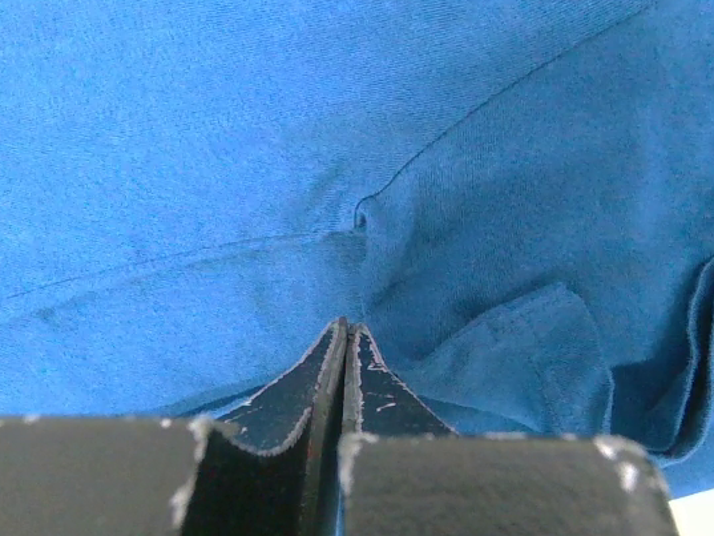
Input: distance from camera to pixel (x=72, y=365) (inches)?
Output: 7.0 inches.
Input: Give me the direct distance from pixel (x=174, y=12) to pixel (x=241, y=7). Give it in inches.
Output: 0.8 inches.
Input: From the camera's point of view, how much farther is pixel (x=45, y=342) than pixel (x=241, y=7) (inches)?
Output: 1.0 inches.
